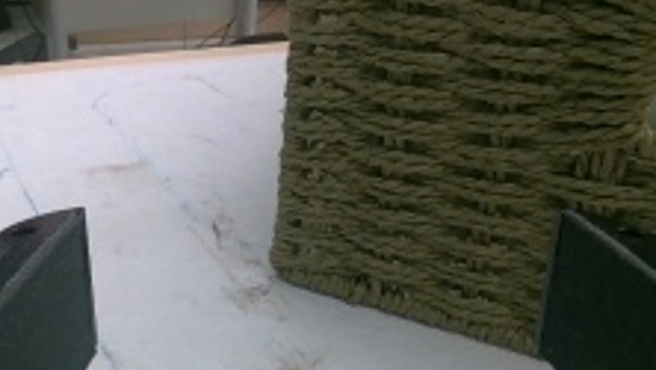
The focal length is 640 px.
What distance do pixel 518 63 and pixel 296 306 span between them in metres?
0.099

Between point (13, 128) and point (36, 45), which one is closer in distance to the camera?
point (13, 128)

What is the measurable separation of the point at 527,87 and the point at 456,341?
0.262 feet

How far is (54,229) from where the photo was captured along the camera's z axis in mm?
88

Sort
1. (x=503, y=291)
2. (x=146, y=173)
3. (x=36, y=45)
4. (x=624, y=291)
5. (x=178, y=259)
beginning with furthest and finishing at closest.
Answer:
(x=36, y=45), (x=146, y=173), (x=178, y=259), (x=503, y=291), (x=624, y=291)

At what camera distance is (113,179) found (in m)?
0.268

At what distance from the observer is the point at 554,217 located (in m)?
0.187

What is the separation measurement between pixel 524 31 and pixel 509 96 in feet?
0.055

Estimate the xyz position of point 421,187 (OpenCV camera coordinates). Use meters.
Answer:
(0.027, 0.001, 0.196)

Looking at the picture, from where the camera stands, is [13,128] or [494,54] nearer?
[494,54]

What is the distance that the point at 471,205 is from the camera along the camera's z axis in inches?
7.61

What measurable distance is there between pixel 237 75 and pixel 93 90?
90 mm

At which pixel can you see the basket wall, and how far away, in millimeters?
[462,137], 188 millimeters

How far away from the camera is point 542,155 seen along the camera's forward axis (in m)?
0.183

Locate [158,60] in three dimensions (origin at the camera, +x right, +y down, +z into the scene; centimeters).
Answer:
(-11.1, -8.1, 41.5)

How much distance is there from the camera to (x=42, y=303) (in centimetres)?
7.9

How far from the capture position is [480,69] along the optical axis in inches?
7.10

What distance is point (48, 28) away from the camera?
1.622m
